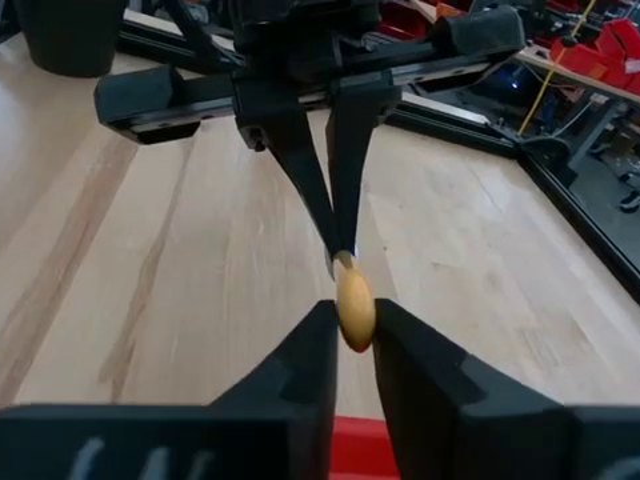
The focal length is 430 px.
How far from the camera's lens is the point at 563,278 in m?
0.447

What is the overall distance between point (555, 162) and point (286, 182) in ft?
1.574

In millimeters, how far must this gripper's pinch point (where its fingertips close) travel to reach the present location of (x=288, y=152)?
99

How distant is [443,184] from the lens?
52.7 centimetres

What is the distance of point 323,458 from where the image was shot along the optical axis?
2.72 inches

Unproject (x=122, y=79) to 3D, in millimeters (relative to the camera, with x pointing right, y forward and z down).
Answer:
(-80, 172, -65)

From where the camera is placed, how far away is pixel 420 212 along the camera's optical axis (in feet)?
1.504

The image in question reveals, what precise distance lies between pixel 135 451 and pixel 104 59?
51.7 centimetres

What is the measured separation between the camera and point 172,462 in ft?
0.120

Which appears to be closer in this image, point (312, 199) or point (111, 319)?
point (312, 199)

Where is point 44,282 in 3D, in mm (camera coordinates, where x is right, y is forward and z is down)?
(-163, 251, 25)

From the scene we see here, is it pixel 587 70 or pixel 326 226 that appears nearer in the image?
pixel 326 226

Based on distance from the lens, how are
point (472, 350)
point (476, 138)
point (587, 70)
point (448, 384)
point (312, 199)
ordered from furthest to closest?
1. point (587, 70)
2. point (476, 138)
3. point (472, 350)
4. point (312, 199)
5. point (448, 384)

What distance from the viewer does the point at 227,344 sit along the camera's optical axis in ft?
0.849

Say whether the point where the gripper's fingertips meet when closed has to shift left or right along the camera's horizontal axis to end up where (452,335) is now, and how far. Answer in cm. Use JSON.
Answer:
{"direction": "right", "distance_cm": 9.2}

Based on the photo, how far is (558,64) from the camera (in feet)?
7.033

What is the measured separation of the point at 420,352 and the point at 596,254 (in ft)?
1.759

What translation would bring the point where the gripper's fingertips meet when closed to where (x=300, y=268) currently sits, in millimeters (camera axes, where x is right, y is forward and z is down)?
(-23, 223, 3)

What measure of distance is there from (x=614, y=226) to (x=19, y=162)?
3.058 m

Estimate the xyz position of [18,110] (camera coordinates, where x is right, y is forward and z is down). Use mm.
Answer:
(-266, 372, -115)

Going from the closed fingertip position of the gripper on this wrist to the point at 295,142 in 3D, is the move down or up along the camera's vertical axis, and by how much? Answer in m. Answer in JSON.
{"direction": "up", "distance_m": 0.061}

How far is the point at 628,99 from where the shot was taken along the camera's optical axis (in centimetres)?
227.9

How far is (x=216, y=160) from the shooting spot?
16.17 inches

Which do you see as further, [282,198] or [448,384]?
[282,198]

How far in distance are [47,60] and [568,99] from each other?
350.6 centimetres

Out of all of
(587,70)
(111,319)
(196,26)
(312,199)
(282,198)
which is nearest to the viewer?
(312,199)

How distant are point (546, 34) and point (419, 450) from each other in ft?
9.017
